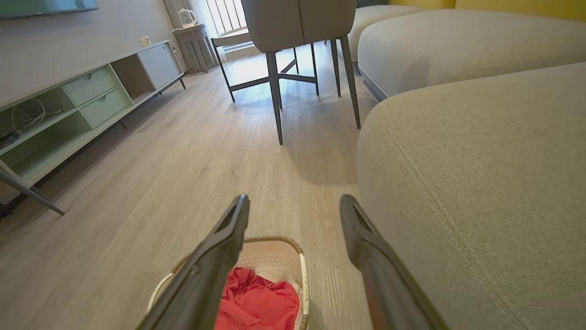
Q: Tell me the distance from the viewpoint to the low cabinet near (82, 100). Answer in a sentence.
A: Relative to the camera, the low cabinet near (82, 100) sits at a depth of 1412 mm.
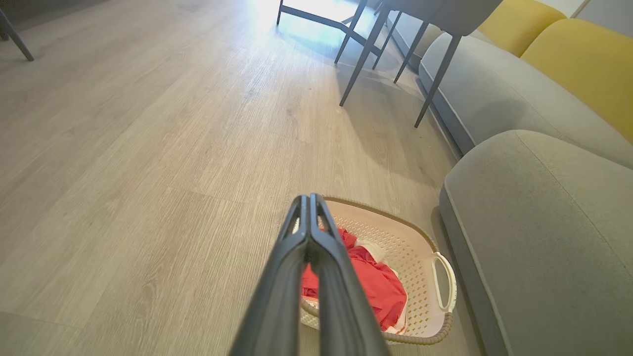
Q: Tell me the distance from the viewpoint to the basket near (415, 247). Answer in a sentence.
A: Relative to the camera, the basket near (415, 247) sits at a depth of 518 mm.
